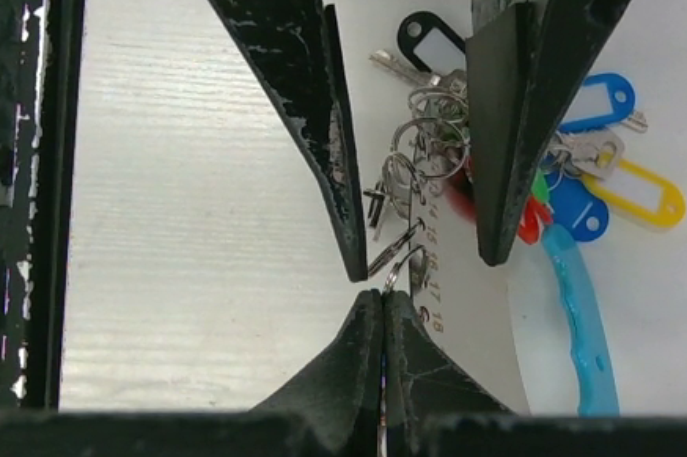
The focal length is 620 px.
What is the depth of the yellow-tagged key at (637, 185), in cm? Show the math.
True size ≈ 2.0 cm
Opposite edges: (626, 211), (645, 170)
Size in the image = √((645 - 626)² + (211 - 170)²) = 45 px
Distance from the camera = focal length · true size / size in the image = 620 · 2.0 / 45 = 27.6 cm
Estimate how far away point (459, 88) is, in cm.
20.4
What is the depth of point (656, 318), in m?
0.264
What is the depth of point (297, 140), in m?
0.126
